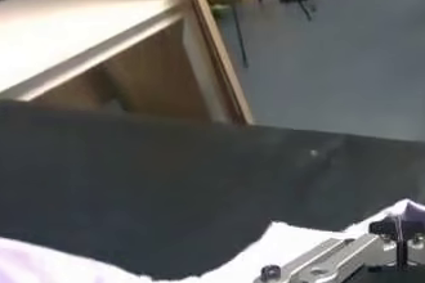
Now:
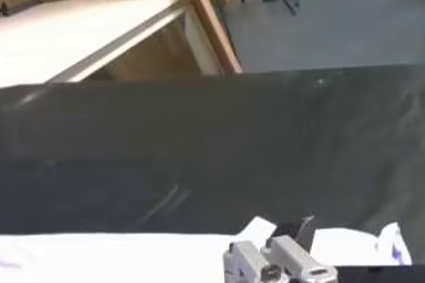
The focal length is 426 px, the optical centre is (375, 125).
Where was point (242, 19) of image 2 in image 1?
[255, 21]
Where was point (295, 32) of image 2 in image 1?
[309, 39]
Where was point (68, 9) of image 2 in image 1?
[60, 1]
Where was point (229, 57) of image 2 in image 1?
[228, 73]
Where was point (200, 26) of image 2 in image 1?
[199, 34]
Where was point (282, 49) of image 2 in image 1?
[294, 56]
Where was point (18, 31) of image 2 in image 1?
out of view
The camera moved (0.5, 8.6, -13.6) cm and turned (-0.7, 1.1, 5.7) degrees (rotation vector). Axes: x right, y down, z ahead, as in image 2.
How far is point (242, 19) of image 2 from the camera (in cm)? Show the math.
In image 1: (255, 21)
Lens distortion: small
With the camera's turn undone = (255, 21) rotated by (0.7, -1.1, -5.7) degrees = (236, 28)
Disparity in y = 28 - 19 = 9 px, too small to triangulate
Depth by eye: about 341.8 cm
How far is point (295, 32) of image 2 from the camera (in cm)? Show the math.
In image 1: (309, 39)
Lens distortion: small
With the camera's turn undone = (309, 39) rotated by (0.7, -1.1, -5.7) degrees = (292, 41)
Disparity in y = 41 - 32 = 9 px, too small to triangulate
Depth by eye: about 298.4 cm
